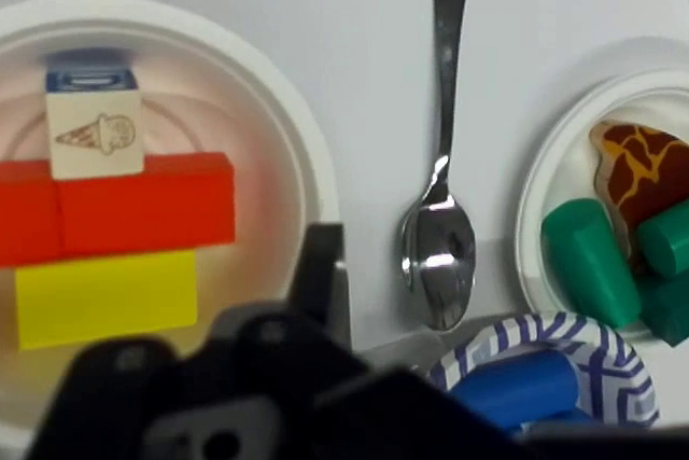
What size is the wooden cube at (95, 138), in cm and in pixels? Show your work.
True span ~ 3.7 cm
Edge pixels: (92, 68), (98, 176)
Span in the image = sqrt((98 - 92)**2 + (176 - 68)**2) = 108 px
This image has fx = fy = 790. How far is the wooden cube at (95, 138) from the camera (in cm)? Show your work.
Distance = focal length * true span / span in the image = 790 * 3.7 / 108 = 27.1 cm
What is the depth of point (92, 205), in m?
0.26
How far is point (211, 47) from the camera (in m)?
0.26
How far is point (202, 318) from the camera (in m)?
0.29
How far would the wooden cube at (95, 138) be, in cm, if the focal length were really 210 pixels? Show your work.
Distance = focal length * true span / span in the image = 210 * 3.7 / 108 = 7.2 cm
